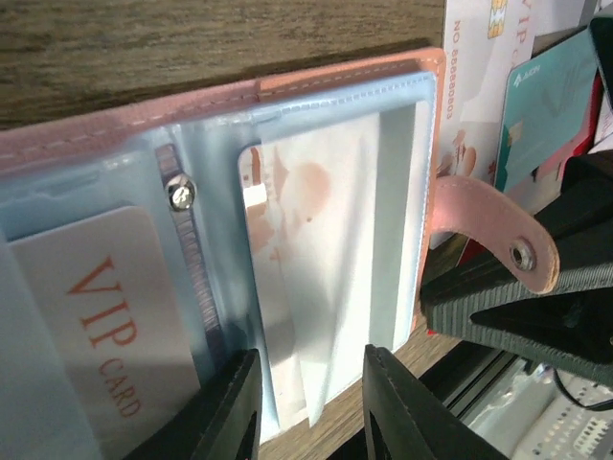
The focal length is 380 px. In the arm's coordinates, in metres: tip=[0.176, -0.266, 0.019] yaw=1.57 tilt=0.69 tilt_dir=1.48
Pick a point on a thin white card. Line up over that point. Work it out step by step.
Thin white card: at (94, 272)
Spot straight below the gripper: (299, 357)
Offset right in the image ≈ -0.038 m
Offset up in the image ≈ 0.046 m
Image right, in the arm's axes = (cos(yaw), sin(yaw)) = (cos(1.57), sin(1.57)) = (0.001, 1.000)
Image up, in the arm's axes = (-sin(yaw), cos(yaw)) = (-1.000, 0.001)
Move = offset right * image right + offset up * image up = -0.038 * (0.001, 1.000) + 0.046 * (-1.000, 0.001) = (-0.046, -0.038) m
Target = tip + move = (0.176, -0.266) + (-0.046, -0.038) = (0.130, -0.304) m
Length of the move = sqrt((-0.046)^2 + (-0.038)^2) = 0.060 m
Lined up to begin with (within 0.02 m)? 0.060 >= 0.02, so no
